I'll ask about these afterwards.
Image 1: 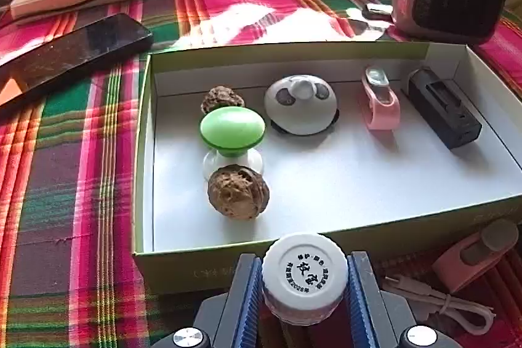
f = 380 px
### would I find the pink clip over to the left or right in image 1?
right

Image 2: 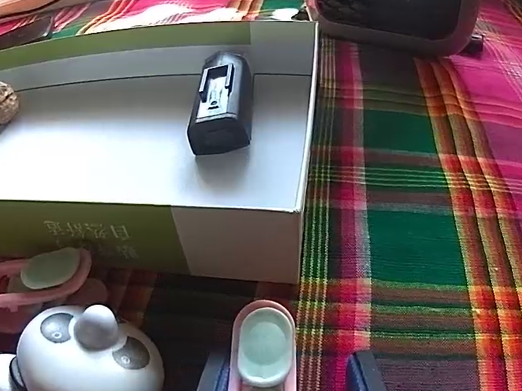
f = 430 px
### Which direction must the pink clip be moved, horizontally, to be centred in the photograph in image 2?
right

